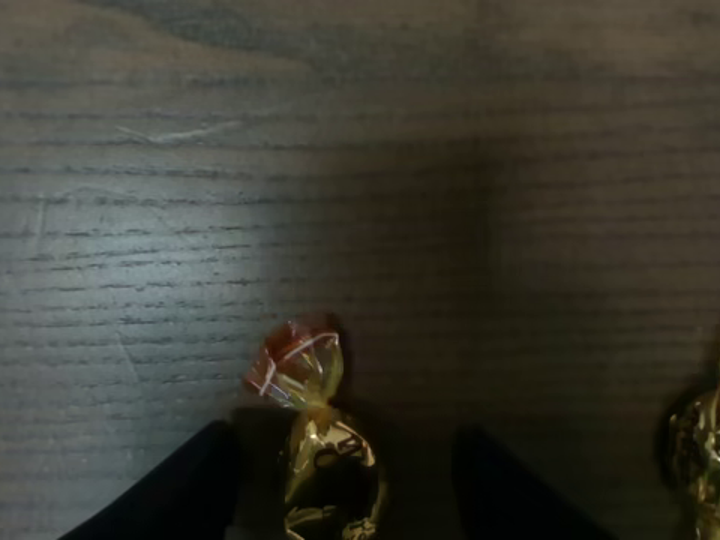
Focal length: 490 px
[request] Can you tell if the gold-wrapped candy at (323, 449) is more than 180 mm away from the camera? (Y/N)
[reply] N
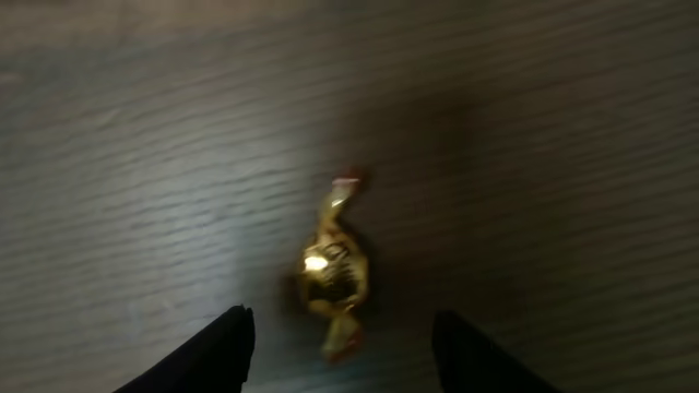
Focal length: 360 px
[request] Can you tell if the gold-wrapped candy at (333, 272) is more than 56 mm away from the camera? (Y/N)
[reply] Y
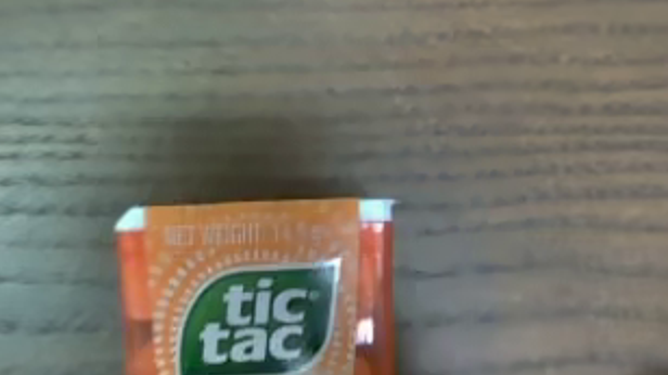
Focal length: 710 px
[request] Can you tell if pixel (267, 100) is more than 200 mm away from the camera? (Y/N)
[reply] N
